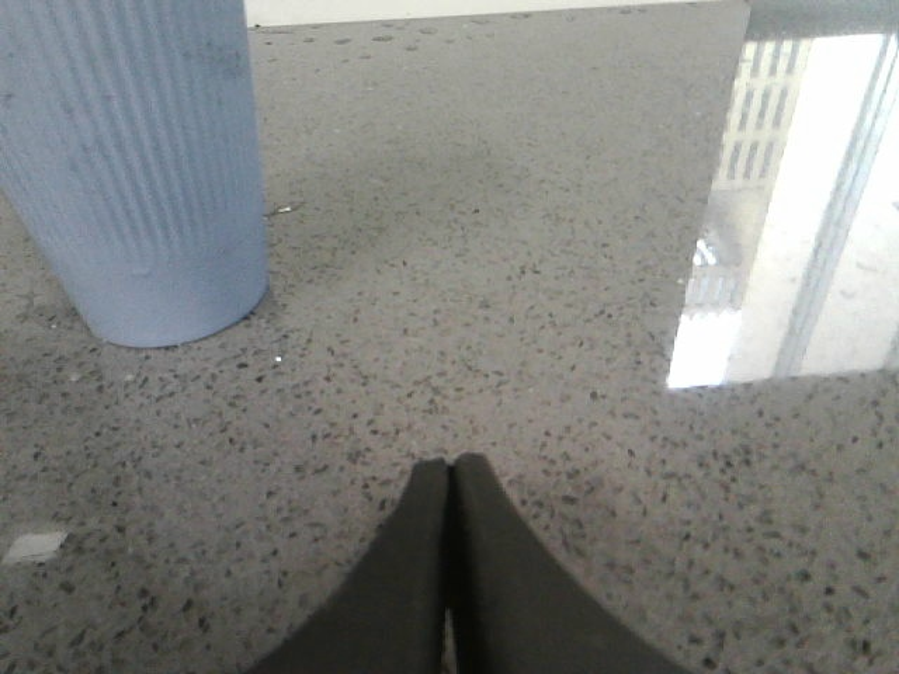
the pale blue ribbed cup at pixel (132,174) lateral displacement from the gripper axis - 0.08 m left
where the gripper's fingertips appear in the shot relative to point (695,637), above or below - above
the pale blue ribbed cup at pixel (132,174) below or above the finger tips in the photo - above
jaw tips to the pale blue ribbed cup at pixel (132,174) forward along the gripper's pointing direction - 0.07 m
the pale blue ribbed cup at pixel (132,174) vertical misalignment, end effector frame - 0.05 m up
